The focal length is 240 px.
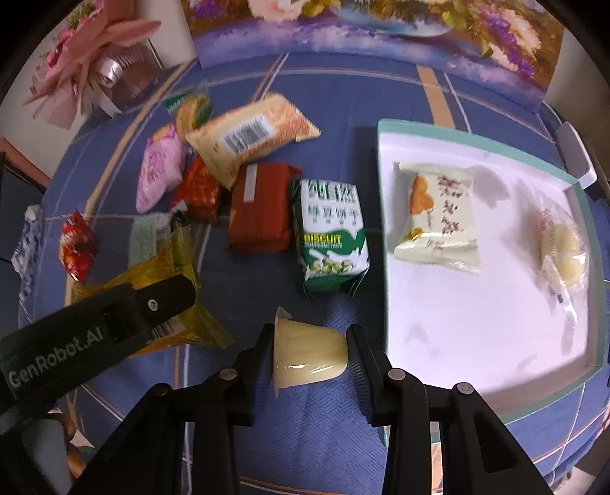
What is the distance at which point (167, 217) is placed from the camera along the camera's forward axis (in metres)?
0.156

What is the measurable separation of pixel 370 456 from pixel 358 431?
0.087 feet

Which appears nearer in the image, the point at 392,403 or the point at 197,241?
the point at 392,403

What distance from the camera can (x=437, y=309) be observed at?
0.145 m

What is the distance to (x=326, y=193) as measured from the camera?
14.2 cm

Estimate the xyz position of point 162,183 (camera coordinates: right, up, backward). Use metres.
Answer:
(-0.131, 0.075, -0.171)

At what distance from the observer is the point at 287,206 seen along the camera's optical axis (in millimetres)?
151

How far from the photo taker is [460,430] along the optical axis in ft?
0.161

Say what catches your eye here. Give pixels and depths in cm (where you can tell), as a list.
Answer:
- floral painting [363,31]
- blue tablecloth [325,96]: 20.8 cm

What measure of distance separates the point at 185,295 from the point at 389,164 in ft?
0.582

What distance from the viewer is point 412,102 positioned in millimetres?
197

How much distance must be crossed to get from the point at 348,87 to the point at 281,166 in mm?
159

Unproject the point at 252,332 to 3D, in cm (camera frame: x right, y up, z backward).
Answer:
(-4.0, -4.6, -15.8)

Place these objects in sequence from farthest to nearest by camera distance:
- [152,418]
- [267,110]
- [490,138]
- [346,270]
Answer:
[490,138] → [267,110] → [346,270] → [152,418]

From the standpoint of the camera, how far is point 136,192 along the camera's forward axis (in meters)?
0.206

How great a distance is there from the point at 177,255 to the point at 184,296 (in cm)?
3.1

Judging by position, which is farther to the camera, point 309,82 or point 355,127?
point 309,82

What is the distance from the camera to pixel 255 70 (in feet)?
0.793
